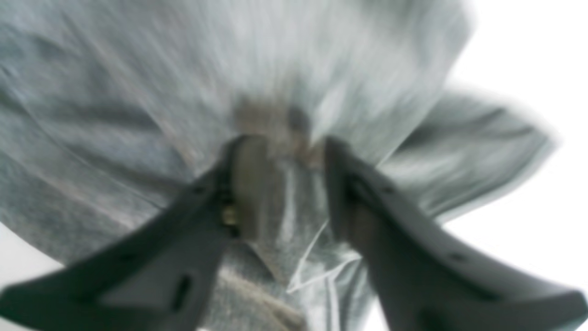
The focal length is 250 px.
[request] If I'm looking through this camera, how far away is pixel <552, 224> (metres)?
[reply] Roughly 0.163 m from the viewpoint.
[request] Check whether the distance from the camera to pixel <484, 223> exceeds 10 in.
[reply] no
